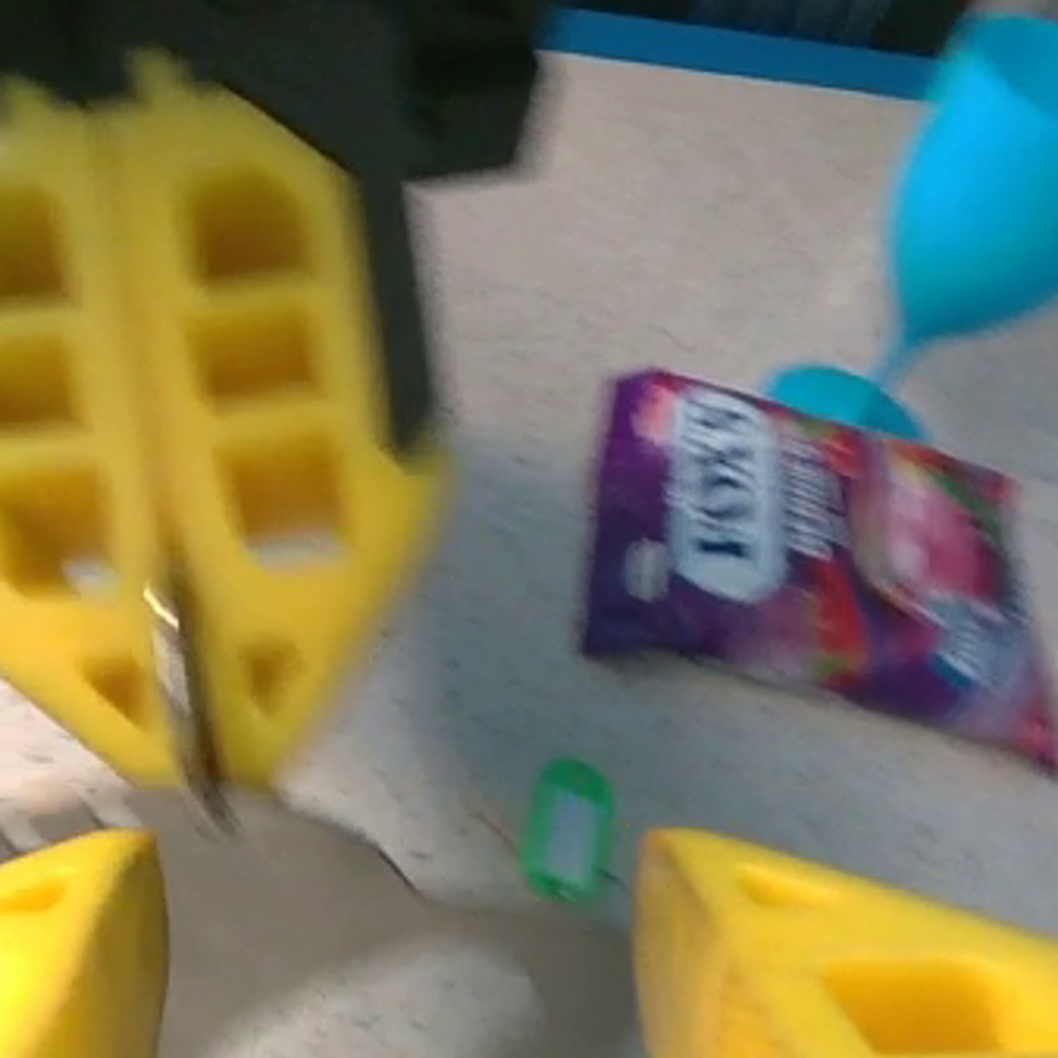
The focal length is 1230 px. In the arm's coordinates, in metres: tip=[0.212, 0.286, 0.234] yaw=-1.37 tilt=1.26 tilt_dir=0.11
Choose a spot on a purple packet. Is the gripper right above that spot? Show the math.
Purple packet: at (815, 564)
Going straight down, the gripper lands: below the picture
Gap right in the picture ≈ 0.193 m
Gap up in the picture ≈ 0.218 m
Picture right, in the arm's axes = (cos(yaw), sin(yaw)) = (cos(-1.37), sin(-1.37)) = (0.199, -0.980)
Picture up, in the arm's axes = (-sin(yaw), cos(yaw)) = (0.980, 0.199)
Move = gap right * picture right + gap up * picture up = 0.193 * (0.199, -0.980) + 0.218 * (0.980, 0.199) = (0.252, -0.146) m
Goal = tip + move = (0.212, 0.286) + (0.252, -0.146) = (0.464, 0.140) m
Length of the move = sqrt(0.252^2 + (-0.146)^2) = 0.291 m
Lined up (within 0.02 m)? 0.291 >= 0.02, so no
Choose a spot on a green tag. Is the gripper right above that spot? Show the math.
Green tag: at (561, 827)
Going straight down, the gripper lands: below the picture
Gap right in the picture ≈ 0.106 m
Gap up in the picture ≈ 0.128 m
Picture right, in the arm's axes = (cos(yaw), sin(yaw)) = (cos(-1.37), sin(-1.37)) = (0.199, -0.980)
Picture up, in the arm's axes = (-sin(yaw), cos(yaw)) = (0.980, 0.199)
Move = gap right * picture right + gap up * picture up = 0.106 * (0.199, -0.980) + 0.128 * (0.980, 0.199) = (0.147, -0.078) m
Goal = tip + move = (0.212, 0.286) + (0.147, -0.078) = (0.359, 0.208) m
Length of the move = sqrt(0.147^2 + (-0.078)^2) = 0.166 m
Lined up (within 0.02 m)? 0.166 >= 0.02, so no
